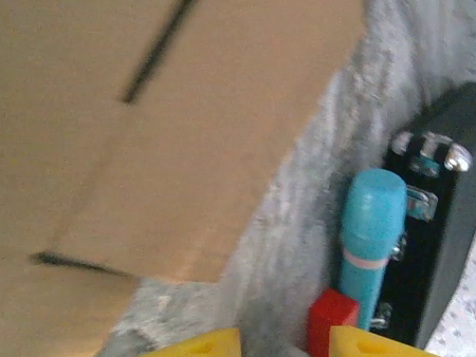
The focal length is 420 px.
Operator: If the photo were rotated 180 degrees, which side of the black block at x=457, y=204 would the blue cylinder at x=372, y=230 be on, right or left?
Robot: Right
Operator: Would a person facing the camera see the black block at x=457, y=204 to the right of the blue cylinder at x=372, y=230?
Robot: No
